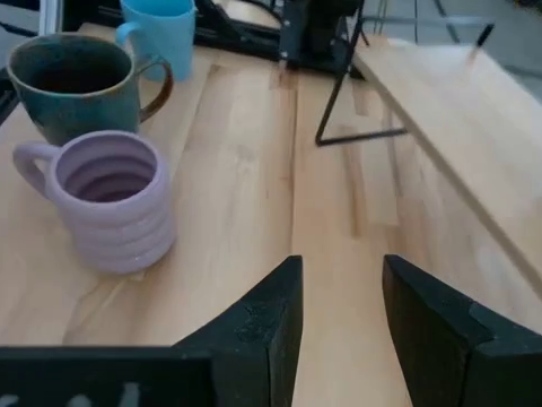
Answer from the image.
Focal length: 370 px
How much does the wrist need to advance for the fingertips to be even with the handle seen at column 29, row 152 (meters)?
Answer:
Close to 0.185 m.
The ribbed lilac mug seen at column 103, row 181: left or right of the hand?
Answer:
Hmm, left.
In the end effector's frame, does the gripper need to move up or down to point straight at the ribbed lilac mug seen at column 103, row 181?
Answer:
Move the gripper down.
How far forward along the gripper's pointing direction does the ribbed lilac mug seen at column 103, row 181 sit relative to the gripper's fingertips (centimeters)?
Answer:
21.8 cm from the fingertips.
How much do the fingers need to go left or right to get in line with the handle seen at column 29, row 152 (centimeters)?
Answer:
Approximately 23.3 cm to the left.
